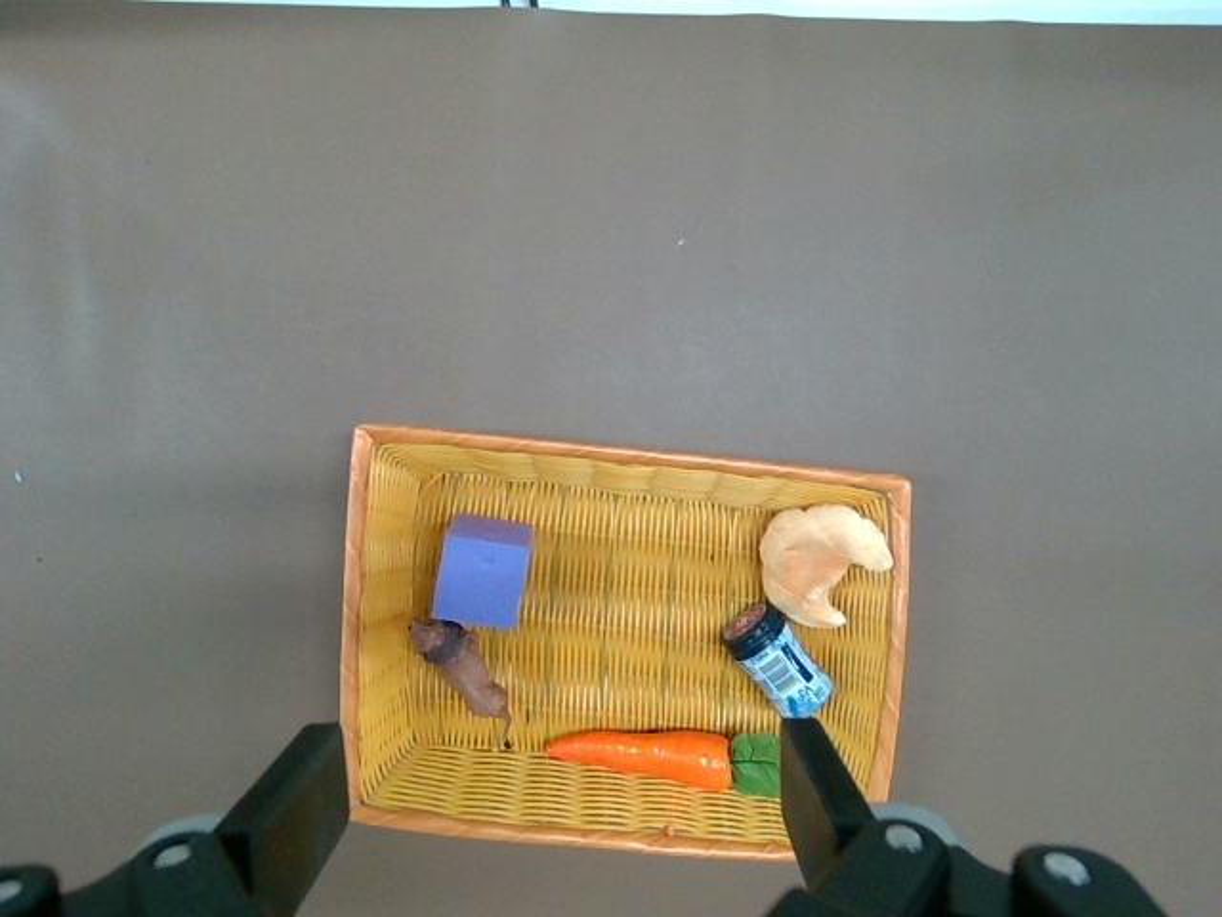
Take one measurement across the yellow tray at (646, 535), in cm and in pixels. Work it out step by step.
Real size ~ 39.5 cm
Edges: (344, 625), (902, 669)
Size in pixels = sqrt((902 - 344)**2 + (669 - 625)**2) = 560 px
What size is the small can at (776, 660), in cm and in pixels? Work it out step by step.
Real size ~ 8.7 cm
Edges: (741, 614), (815, 712)
Size in pixels = sqrt((815 - 741)**2 + (712 - 614)**2) = 123 px
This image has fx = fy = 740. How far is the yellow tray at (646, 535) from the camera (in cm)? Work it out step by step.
Distance from the camera = focal length * real size / size in pixels = 740 * 39.5 / 560 = 52.2 cm
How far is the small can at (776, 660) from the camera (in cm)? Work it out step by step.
Distance from the camera = focal length * real size / size in pixels = 740 * 8.7 / 123 = 52.3 cm
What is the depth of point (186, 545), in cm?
57.2
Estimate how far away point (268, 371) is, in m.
0.568
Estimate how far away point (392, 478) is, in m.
0.531
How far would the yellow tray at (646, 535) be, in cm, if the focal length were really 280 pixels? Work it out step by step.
Distance from the camera = focal length * real size / size in pixels = 280 * 39.5 / 560 = 19.8 cm
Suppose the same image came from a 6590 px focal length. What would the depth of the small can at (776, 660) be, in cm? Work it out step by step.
Distance from the camera = focal length * real size / size in pixels = 6590 * 8.7 / 123 = 466.1 cm
